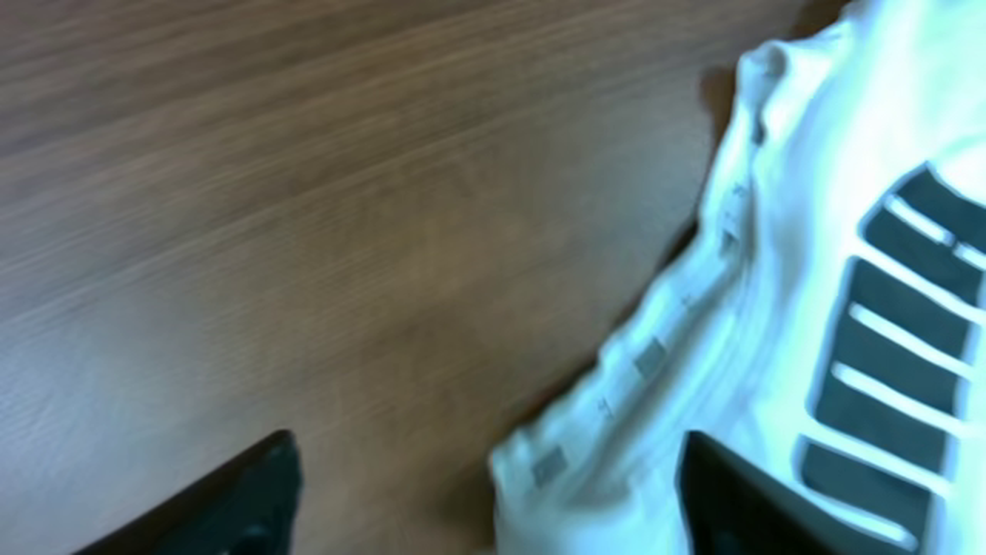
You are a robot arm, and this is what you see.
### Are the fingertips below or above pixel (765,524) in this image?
above

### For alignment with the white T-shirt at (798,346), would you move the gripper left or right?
right

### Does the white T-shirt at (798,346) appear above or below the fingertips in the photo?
above

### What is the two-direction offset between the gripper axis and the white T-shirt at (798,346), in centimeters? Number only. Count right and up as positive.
[13.3, -4.9]

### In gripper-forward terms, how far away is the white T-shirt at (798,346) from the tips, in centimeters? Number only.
11.1

